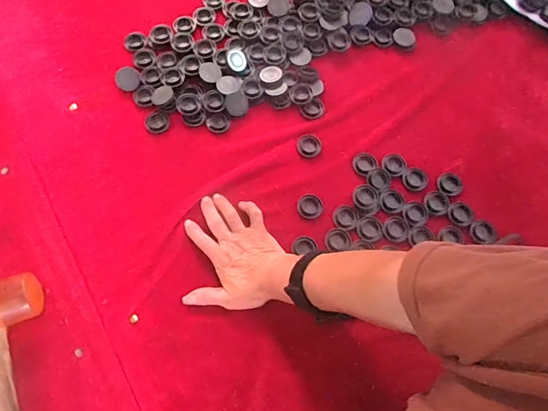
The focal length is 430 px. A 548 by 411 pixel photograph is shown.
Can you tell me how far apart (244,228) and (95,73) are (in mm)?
325

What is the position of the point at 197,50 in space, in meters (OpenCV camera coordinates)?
(-0.114, -0.230, 0.631)

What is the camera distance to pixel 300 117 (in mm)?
615

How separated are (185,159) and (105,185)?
112mm

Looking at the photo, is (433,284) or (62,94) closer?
(433,284)

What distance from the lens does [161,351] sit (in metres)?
0.505

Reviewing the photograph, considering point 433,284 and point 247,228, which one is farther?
point 247,228

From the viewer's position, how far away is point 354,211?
569 mm

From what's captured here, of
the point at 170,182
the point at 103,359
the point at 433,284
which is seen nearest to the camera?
the point at 433,284

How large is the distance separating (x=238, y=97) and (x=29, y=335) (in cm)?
40.2

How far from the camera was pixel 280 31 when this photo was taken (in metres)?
0.649

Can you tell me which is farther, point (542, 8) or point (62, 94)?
point (542, 8)

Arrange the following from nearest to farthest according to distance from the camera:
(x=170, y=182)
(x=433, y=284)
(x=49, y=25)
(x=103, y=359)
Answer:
(x=433, y=284) → (x=103, y=359) → (x=170, y=182) → (x=49, y=25)

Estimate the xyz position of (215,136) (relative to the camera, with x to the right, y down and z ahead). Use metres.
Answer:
(-0.082, -0.097, 0.597)

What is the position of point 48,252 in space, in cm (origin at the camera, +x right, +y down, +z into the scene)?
(-28.5, 5.9, 53.4)

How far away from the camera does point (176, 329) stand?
51.1 centimetres

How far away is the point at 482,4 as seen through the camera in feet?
2.248

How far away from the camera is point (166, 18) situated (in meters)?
0.658

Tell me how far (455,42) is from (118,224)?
58.5cm

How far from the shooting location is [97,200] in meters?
0.564

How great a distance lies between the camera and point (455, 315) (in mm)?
293

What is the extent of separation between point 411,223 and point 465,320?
11.67 inches

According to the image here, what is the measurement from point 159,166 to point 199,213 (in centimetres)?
9.3
